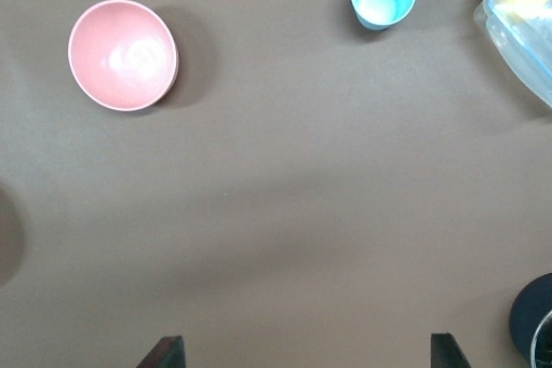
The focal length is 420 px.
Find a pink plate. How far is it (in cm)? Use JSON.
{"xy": [122, 49], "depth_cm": 56.1}
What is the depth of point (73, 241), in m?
0.61
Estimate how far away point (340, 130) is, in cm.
58.5
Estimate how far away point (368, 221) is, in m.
0.61
